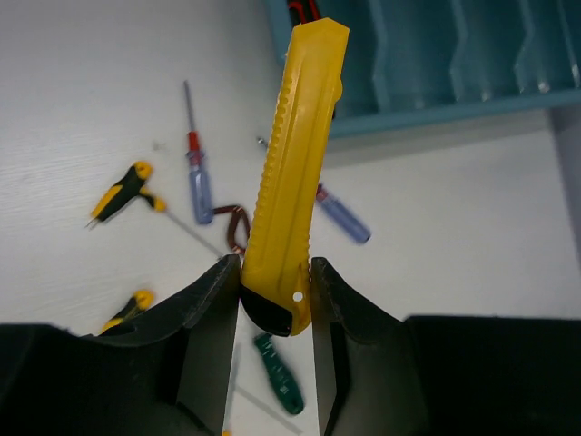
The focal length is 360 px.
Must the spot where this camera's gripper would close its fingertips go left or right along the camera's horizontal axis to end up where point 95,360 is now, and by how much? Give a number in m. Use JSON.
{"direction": "left", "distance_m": 0.019}

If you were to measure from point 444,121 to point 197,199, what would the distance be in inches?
11.72

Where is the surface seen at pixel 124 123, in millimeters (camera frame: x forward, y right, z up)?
(387, -178, 110)

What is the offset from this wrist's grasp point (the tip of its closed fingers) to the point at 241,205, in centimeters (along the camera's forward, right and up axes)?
(27.1, -4.8, 3.8)

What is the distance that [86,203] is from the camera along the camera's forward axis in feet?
1.21

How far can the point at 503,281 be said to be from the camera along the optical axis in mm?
533

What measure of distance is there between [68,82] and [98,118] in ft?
0.16

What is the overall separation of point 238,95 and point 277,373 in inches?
12.94

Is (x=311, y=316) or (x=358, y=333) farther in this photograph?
(x=311, y=316)

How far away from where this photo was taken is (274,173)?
0.460ft

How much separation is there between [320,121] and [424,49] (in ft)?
1.45

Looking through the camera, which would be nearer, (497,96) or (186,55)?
(186,55)

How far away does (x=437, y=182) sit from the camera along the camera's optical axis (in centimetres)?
50.9

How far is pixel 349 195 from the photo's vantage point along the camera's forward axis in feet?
1.53

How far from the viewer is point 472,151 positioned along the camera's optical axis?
53.3cm

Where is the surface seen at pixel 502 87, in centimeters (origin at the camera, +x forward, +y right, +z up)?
(51.7, 31.8, 20.1)

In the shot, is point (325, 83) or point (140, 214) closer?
point (325, 83)

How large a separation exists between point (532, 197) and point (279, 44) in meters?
0.47

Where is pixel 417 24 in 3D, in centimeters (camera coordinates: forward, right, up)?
(49.0, 18.2, 27.9)

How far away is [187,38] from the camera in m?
0.42

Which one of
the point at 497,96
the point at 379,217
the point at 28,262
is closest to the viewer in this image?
the point at 28,262

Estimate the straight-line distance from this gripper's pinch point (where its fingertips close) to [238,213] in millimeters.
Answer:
270

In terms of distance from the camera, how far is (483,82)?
523 millimetres

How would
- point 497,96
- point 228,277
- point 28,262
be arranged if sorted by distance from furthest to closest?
point 497,96 > point 28,262 > point 228,277

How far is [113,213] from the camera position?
1.221 feet

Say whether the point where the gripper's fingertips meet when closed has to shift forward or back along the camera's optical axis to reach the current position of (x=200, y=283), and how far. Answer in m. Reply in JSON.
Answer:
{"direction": "back", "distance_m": 0.041}
